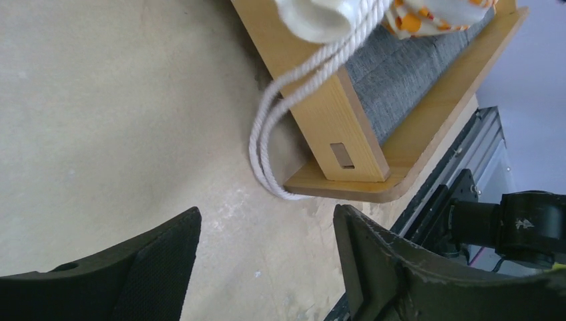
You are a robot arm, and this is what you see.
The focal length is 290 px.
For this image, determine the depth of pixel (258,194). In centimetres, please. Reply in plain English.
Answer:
24.4 cm.
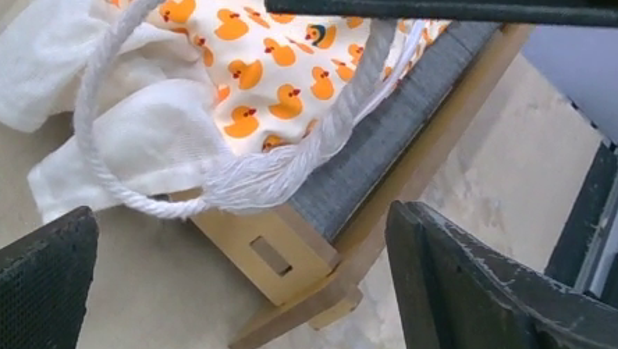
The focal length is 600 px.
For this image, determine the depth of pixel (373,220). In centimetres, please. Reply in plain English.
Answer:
27.8 cm.
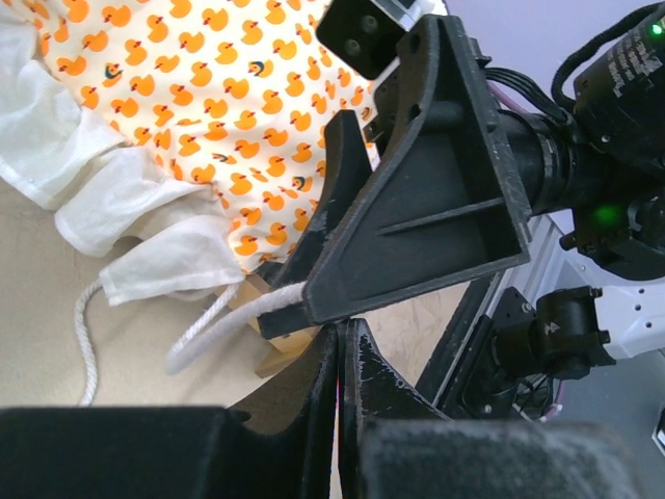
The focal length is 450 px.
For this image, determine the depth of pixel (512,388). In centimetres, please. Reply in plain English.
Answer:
51.9 cm.
